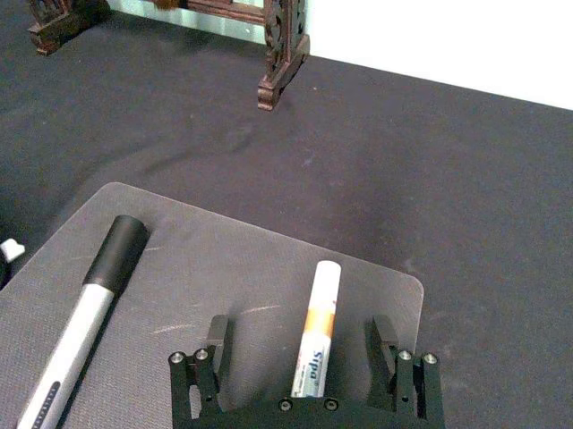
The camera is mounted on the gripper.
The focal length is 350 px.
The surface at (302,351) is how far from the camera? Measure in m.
0.170 m.
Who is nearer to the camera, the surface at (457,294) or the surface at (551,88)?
The surface at (457,294).
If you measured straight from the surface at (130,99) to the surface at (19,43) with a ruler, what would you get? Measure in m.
0.175 m.
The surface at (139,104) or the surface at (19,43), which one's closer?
The surface at (139,104).
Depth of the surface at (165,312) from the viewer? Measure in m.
0.195 m.
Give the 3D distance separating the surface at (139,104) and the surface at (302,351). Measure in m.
0.258 m.
